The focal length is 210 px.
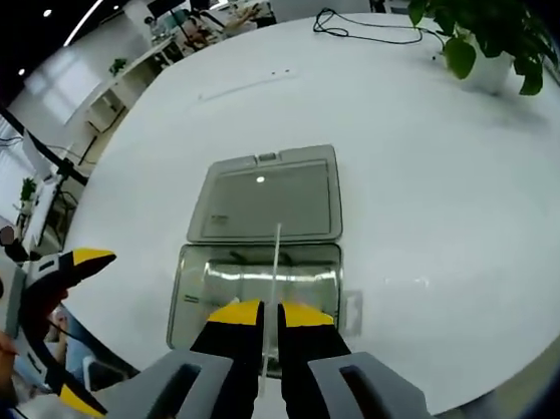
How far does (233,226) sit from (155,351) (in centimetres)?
21.0

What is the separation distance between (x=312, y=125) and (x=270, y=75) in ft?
0.735

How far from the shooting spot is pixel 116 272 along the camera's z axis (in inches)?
11.08

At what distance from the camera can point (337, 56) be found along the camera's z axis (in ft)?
1.271

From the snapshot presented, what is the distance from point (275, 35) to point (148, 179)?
664 millimetres

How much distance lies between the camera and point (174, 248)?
266 millimetres

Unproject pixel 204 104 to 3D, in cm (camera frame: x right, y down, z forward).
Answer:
(-17.6, -24.7, 43.4)

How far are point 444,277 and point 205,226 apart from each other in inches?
10.42

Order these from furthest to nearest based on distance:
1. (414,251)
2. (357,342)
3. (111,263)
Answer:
(111,263), (414,251), (357,342)

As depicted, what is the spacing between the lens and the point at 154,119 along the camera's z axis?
0.505m

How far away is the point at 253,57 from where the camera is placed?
0.504m

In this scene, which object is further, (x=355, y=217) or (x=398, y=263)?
(x=355, y=217)

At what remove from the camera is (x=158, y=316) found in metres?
0.224

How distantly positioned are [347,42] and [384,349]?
2.120 ft

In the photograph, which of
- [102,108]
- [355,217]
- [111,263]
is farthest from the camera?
[102,108]

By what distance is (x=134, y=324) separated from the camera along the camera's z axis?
22.6 centimetres

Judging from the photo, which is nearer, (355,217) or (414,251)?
(414,251)

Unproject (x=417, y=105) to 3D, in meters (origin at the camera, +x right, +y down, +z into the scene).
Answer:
(0.225, -0.166, 0.260)

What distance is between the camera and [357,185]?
0.232 meters

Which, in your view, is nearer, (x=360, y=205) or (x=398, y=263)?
(x=398, y=263)

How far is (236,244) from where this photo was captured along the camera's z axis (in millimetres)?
198

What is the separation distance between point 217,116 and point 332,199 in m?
0.311

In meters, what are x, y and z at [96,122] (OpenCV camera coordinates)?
(-3.765, -1.802, 2.881)
